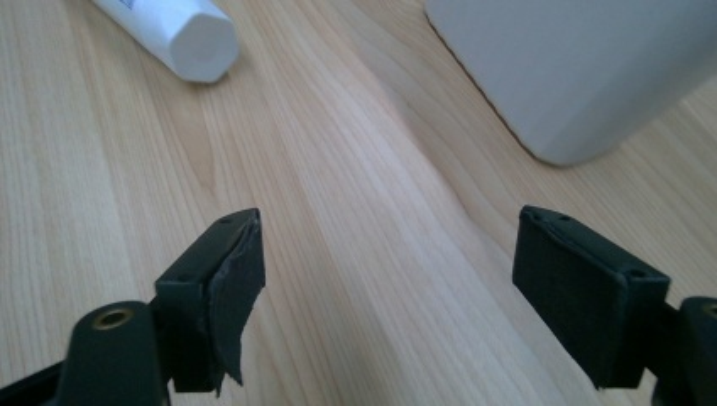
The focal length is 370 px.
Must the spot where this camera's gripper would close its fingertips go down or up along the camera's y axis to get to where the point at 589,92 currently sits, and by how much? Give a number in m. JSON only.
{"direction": "up", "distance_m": 0.052}

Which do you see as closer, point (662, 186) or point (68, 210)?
point (68, 210)

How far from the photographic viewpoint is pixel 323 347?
145 mm

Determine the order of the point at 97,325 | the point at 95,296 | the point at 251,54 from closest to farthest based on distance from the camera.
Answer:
the point at 97,325
the point at 95,296
the point at 251,54

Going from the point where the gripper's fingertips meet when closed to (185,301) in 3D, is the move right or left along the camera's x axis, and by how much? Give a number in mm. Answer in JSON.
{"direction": "left", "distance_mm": 39}

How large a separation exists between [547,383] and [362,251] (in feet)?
0.305

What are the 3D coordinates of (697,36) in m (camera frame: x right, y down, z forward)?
(0.111, -0.054, 0.120)

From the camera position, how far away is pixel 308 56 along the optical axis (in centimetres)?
21.1

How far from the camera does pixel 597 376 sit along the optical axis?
0.230ft

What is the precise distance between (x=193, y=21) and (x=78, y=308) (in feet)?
0.416

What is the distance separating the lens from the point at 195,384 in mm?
66

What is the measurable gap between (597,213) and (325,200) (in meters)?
0.140

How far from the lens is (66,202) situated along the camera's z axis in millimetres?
157

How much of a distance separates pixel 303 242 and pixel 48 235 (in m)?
0.104

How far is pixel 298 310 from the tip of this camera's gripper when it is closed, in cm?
6.3

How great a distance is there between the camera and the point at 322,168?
0.180 m

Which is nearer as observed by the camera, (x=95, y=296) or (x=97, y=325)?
(x=97, y=325)

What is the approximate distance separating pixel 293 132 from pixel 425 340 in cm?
11.6

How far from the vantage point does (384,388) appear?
0.142 meters

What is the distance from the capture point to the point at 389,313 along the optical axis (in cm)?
15.4

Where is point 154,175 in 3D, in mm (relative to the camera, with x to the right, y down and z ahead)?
(-93, -13, 168)

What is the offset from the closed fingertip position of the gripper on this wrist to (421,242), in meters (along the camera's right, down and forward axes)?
(0.021, 0.012, 0.057)

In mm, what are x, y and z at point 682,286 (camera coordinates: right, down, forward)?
(157, 41, 176)

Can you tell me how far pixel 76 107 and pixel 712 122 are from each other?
362 millimetres

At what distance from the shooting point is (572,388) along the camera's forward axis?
15.0cm

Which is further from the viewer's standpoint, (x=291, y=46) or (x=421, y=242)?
(x=291, y=46)

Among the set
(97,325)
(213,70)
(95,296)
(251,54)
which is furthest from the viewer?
(251,54)
